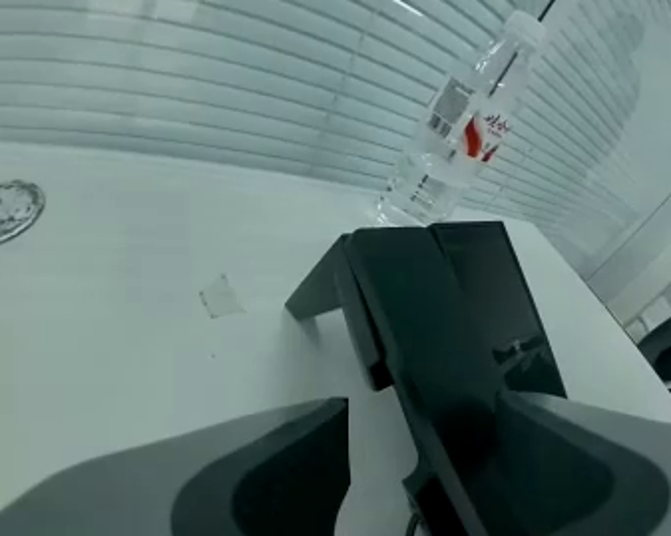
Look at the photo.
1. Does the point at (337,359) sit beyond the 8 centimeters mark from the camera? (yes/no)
Yes
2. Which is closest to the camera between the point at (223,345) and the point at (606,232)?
The point at (223,345)
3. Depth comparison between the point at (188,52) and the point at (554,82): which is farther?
The point at (554,82)
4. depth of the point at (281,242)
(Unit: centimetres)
About 24.9 centimeters
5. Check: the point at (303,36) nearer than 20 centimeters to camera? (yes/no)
No
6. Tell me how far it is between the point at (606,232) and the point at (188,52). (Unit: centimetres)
About 115.1 centimeters
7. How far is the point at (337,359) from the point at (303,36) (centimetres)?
About 27.5 centimeters
